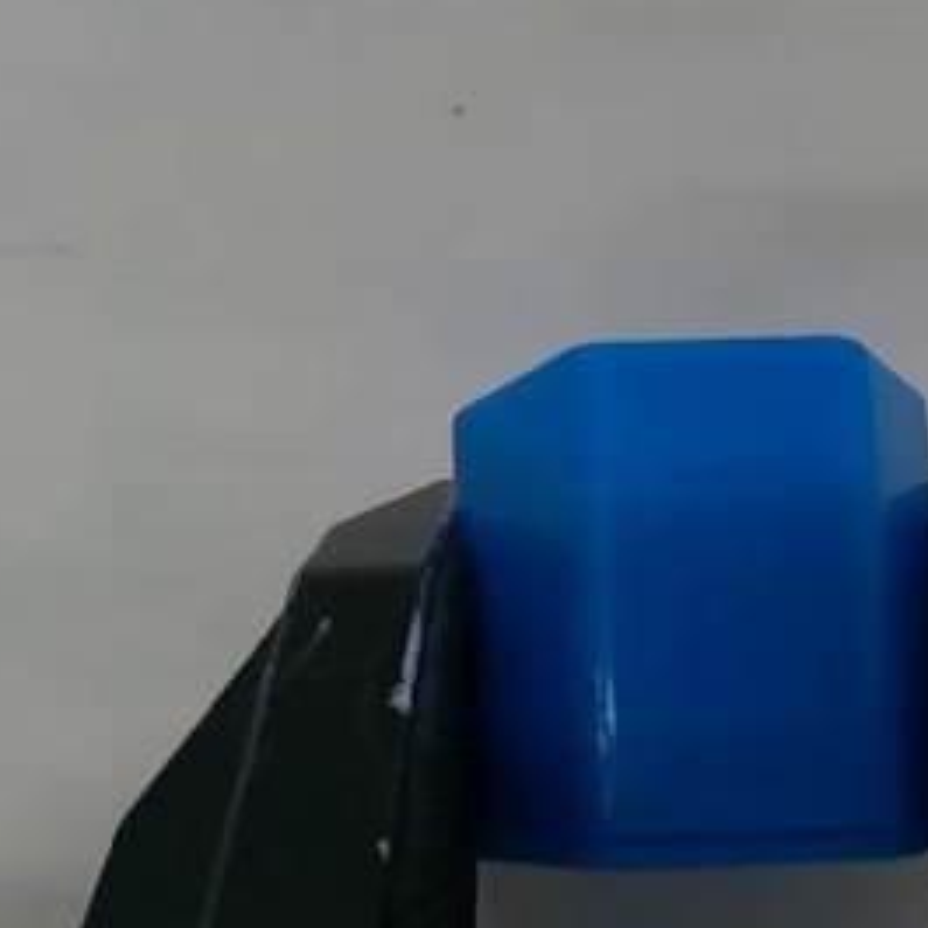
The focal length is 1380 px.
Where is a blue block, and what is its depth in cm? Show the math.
Pixel: (695, 516)
Endpoints: (690, 341), (706, 862)
Span in the image = √((706 − 690)² + (862 − 341)²) = 521 px
Physical span ≈ 3.0 cm
Distance = focal length × physical span / span in the image = 1380 × 3.0 / 521 = 7.9 cm
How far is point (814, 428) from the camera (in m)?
0.080
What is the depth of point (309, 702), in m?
0.068
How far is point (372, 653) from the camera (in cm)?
7.1
